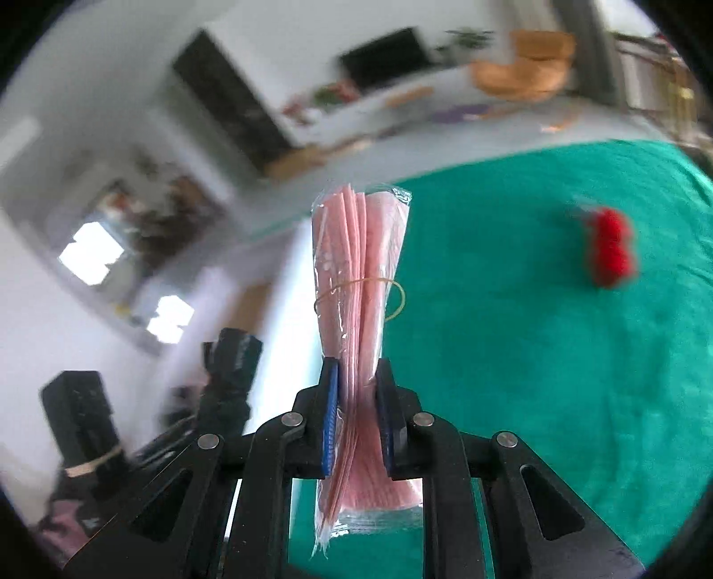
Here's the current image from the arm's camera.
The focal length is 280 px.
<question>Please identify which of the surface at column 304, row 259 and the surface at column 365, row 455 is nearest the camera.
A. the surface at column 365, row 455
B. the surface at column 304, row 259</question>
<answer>A. the surface at column 365, row 455</answer>
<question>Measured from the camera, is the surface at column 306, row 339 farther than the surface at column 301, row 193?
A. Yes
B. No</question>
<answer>B. No</answer>
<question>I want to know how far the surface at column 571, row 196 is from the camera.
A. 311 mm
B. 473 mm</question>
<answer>A. 311 mm</answer>
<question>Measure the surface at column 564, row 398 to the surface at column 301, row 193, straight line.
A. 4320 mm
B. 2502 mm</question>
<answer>B. 2502 mm</answer>
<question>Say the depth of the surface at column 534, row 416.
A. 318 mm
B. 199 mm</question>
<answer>B. 199 mm</answer>
